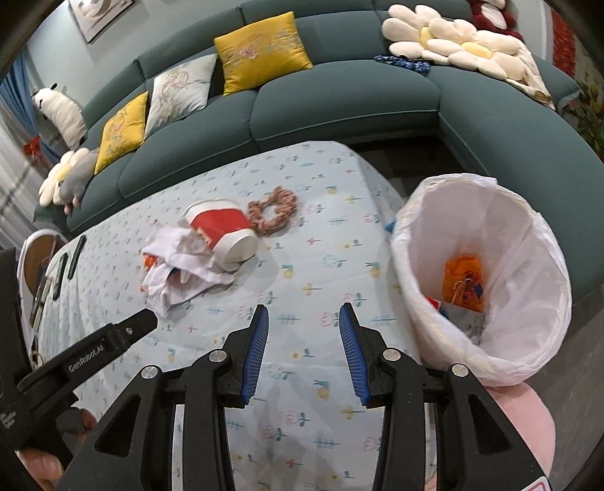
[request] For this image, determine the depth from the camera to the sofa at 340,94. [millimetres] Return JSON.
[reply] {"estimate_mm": 643}
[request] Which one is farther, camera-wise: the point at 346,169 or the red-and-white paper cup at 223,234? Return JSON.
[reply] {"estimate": "point at 346,169"}
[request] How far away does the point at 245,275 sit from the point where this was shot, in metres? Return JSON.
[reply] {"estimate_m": 0.284}
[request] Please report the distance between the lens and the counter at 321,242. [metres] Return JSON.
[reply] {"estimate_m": 0.283}
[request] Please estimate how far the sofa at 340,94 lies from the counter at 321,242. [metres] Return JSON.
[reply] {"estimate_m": 0.636}
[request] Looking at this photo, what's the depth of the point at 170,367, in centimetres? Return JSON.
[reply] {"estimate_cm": 23.9}
